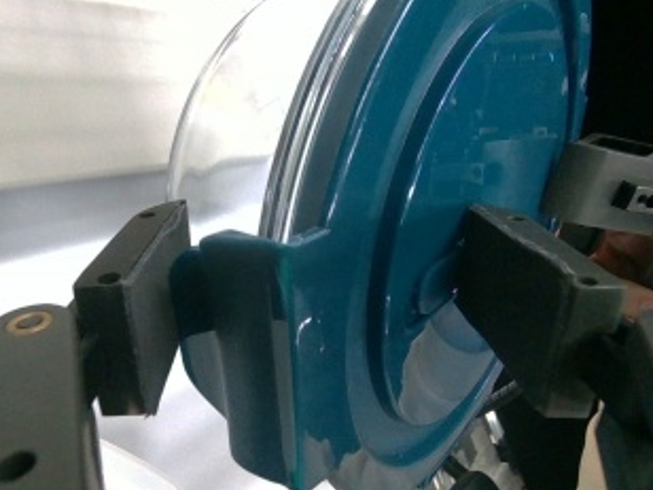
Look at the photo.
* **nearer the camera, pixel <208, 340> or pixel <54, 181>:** pixel <208, 340>
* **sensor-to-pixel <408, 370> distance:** 11.7 centimetres
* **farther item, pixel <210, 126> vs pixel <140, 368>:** pixel <210, 126>
